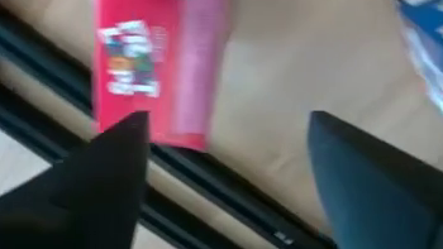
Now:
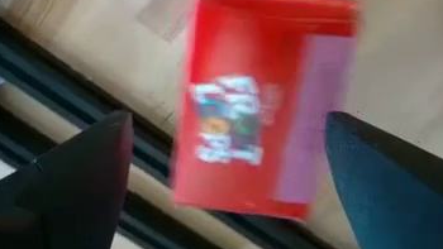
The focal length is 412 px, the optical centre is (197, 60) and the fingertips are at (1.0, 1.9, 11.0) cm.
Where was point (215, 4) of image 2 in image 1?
out of view
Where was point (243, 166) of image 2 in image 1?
[145, 98]
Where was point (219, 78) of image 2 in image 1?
[119, 24]
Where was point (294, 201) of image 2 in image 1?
[193, 131]
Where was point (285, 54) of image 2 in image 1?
[168, 3]
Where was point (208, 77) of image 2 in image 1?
[111, 23]
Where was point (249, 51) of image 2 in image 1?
[140, 1]
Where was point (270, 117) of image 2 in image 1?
[162, 55]
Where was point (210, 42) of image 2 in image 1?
out of view
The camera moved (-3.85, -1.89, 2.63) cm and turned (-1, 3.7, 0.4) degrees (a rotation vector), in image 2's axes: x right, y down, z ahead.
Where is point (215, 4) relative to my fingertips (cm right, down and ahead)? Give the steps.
Match in image 1: out of view, so can't triangulate
Estimated depth ≈ 9.9 cm
Right of the camera = (x - centre x) · depth / focal length = (215 - 197) · 9.9 / 412 = 0.4 cm
Down from the camera = (y - centre y) · depth / focal length = (4 - 60) · 9.9 / 412 = -1.3 cm
Offset = (right, down, depth) - fingertips = (0.4, -1.3, 9.9) - (1.0, 1.9, 11.0) = (-0.6, -3.2, -1.1) cm
Would the fingertips close on that exact spot? no
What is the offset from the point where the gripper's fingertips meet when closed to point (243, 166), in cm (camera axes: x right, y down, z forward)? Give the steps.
Match in image 1: (145, 98)
Lens distortion: small
With the camera's turn undone = (145, 98) rotated by (1, -3.7, -0.4) degrees = (118, 92)
Shift in x = 118 - 243 = -125 px
Pixels from centre = 118 - 197 = -79 px
Depth = (focal length · move right - pixels from centre · move ahead) / shift = (412 · (-3.85) - (-79) · 2.63) / (-125) = (-1586.2 - (-207.77)) / (-125) = -1378.43 / (-125) = 11.0 cm
Right of the camera = (x - centre x) · depth / focal length = (243 - 197) · 11.0 / 412 = 1.2 cm
Down from the camera = (y - centre y) · depth / focal length = (166 - 60) · 11.0 / 412 = 2.8 cm
Offset = (right, down, depth) - fingertips = (1.2, 2.8, 11.0) - (1.0, 1.9, 11.0) = (0.2, 0.9, 0.0) cm
Would the fingertips close on that exact spot? yes
